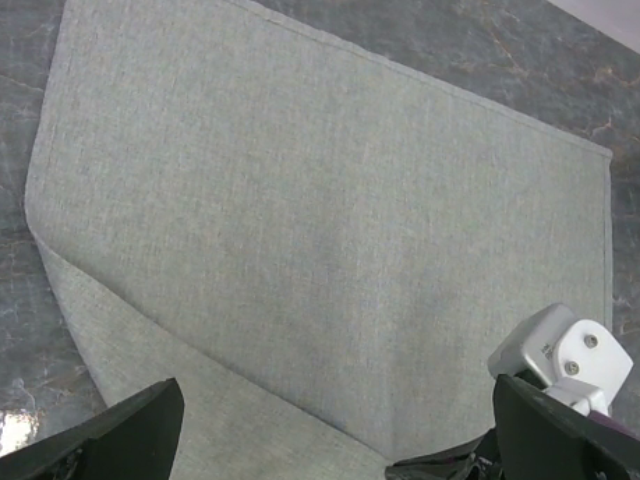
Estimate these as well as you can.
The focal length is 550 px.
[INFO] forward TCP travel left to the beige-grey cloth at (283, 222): 22.6 cm
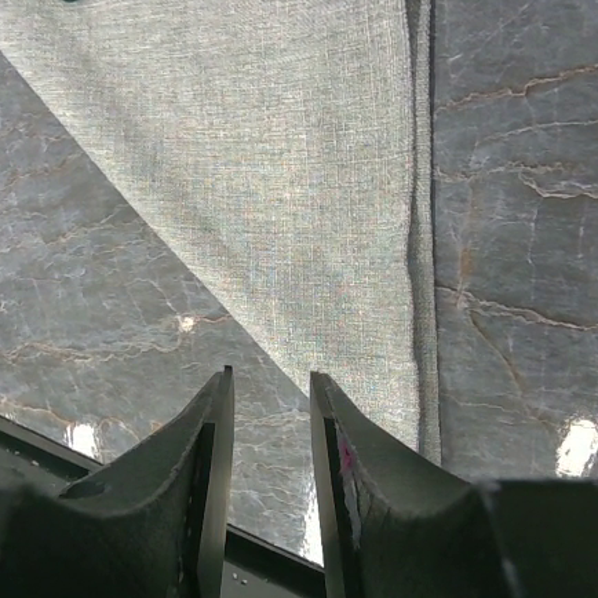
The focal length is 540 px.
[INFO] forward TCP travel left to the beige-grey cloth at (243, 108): 10.2 cm
